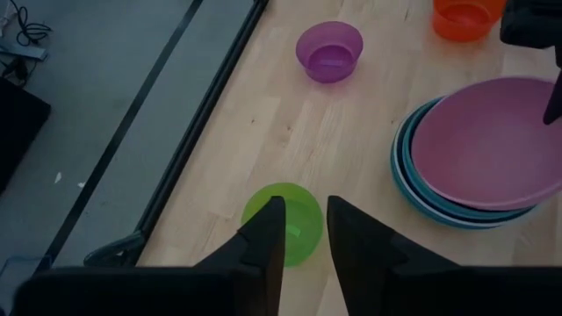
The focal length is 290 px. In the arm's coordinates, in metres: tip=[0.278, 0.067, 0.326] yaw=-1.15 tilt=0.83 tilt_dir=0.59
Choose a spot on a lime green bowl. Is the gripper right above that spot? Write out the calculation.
Lime green bowl: pixel (305, 218)
Going straight down, the gripper lands at: (334, 277)
Error right in the image ≈ -0.038 m
Error up in the image ≈ 0.086 m
Image right, in the arm's axes = (cos(yaw), sin(yaw)) = (cos(-1.15), sin(-1.15)) = (0.408, -0.913)
Image up, in the arm's axes = (-sin(yaw), cos(yaw)) = (0.913, 0.408)
Move = error right × image right + error up × image up = -0.038 × (0.408, -0.913) + 0.086 × (0.913, 0.408) = (0.063, 0.070) m
New position = tip + move = (0.278, 0.067) + (0.063, 0.070) = (0.341, 0.137) m
Length of the move = √(0.063² + 0.070²) = 0.094 m
Lined up (within 0.02 m)? 0.094 ≥ 0.02, so no
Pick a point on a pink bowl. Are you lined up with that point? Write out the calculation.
Pink bowl: pixel (486, 149)
Going straight down, the gripper lands at: (334, 277)
Error right in the image ≈ 0.192 m
Error up in the image ≈ 0.127 m
Image right, in the arm's axes = (cos(yaw), sin(yaw)) = (cos(-1.15), sin(-1.15)) = (0.408, -0.913)
Image up, in the arm's axes = (-sin(yaw), cos(yaw)) = (0.913, 0.408)
Move = error right × image right + error up × image up = 0.192 × (0.408, -0.913) + 0.127 × (0.913, 0.408) = (0.194, -0.123) m
New position = tip + move = (0.278, 0.067) + (0.194, -0.123) = (0.472, -0.056) m
Length of the move = √(0.194² + (-0.123)²) = 0.230 m
Lined up (within 0.02 m)? 0.230 ≥ 0.02, so no
